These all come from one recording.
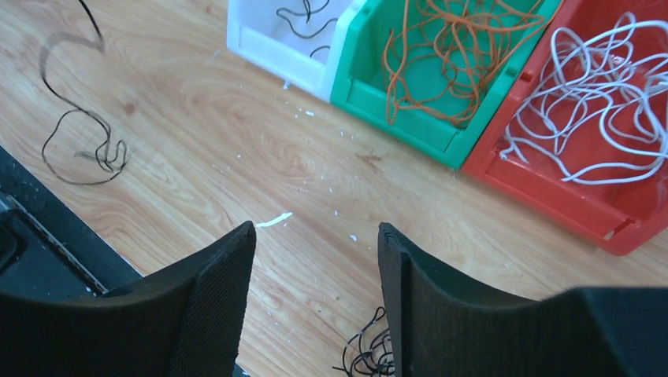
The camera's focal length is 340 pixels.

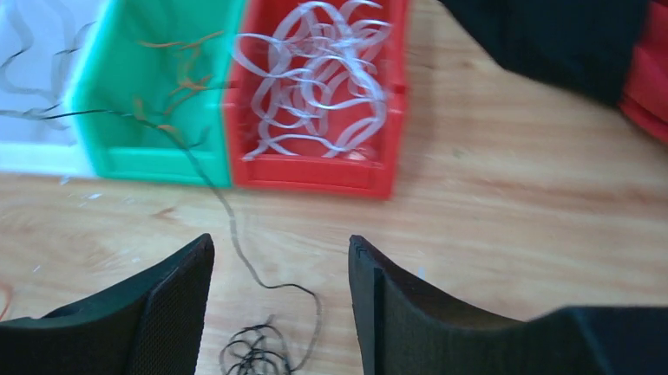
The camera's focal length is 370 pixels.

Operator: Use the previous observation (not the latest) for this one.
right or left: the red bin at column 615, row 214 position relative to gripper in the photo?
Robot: Right.
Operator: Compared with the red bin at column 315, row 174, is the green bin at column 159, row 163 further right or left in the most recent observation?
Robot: Left.
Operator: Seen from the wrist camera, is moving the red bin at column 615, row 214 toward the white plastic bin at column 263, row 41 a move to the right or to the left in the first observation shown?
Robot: Left.
